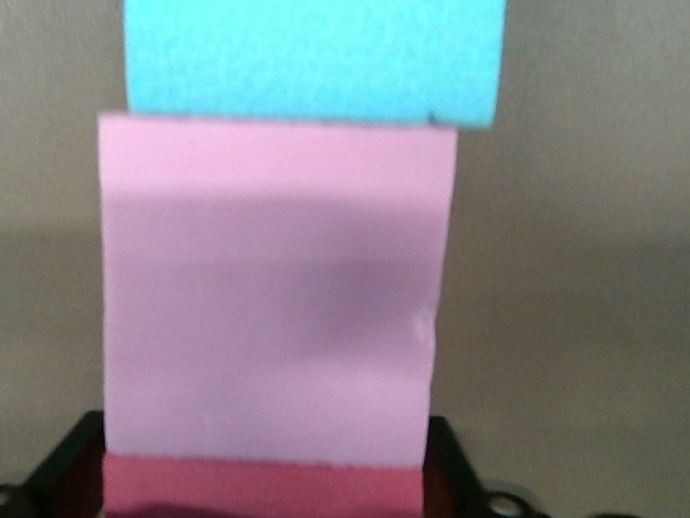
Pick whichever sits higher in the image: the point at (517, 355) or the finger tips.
The point at (517, 355).
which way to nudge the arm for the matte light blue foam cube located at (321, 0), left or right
Right.
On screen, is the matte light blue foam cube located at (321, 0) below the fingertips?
No.
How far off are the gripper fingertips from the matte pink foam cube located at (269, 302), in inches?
About 3.2 in.
